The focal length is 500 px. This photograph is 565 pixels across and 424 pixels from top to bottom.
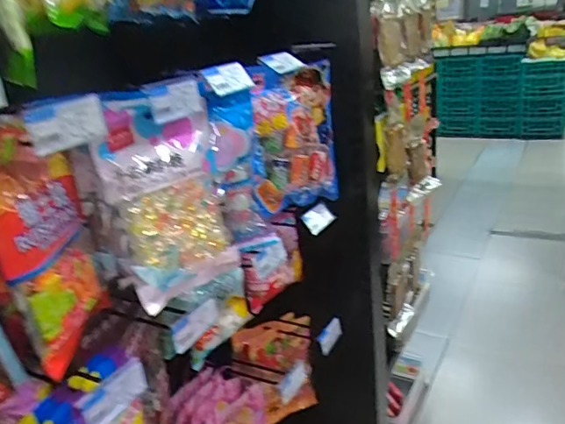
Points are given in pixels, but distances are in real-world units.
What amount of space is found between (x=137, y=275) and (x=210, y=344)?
1.020 feet

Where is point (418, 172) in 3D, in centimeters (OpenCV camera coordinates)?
(35.6, -10.4, 130.5)

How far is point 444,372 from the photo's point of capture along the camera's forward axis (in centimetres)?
228.4

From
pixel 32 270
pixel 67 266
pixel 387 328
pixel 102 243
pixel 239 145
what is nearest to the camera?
pixel 32 270

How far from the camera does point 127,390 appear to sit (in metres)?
0.571

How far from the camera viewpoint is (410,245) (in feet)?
4.500

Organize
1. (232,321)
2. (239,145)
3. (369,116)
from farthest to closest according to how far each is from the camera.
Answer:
(369,116) → (232,321) → (239,145)

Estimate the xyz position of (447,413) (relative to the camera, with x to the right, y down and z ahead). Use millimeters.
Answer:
(677, 828, 2046)

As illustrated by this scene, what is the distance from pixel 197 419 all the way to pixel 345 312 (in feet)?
1.335

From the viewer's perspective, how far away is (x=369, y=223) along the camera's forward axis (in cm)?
113.4

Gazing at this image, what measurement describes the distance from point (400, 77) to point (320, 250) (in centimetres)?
44.7

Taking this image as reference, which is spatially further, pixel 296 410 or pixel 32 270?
pixel 296 410

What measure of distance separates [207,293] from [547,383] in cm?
194.2

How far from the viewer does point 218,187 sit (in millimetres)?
712

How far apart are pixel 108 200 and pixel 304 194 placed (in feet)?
1.472

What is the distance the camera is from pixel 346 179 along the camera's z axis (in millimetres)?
1037

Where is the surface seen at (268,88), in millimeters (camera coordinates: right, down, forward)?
(-27, -234, 941)

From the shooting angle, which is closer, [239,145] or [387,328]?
[239,145]

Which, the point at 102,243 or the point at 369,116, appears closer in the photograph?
the point at 102,243

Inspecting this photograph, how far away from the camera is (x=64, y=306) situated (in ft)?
1.826

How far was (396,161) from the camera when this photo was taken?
118.3cm

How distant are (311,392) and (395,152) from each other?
63.9 centimetres

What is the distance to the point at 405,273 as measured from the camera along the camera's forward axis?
132.4 cm
